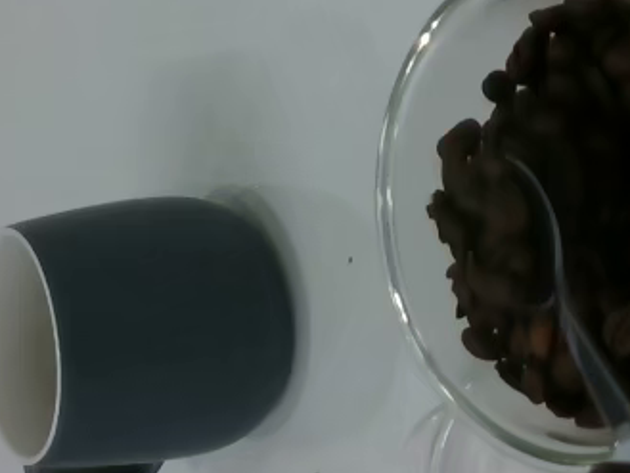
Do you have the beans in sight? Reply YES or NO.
YES
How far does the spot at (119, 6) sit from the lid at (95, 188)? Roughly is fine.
not visible
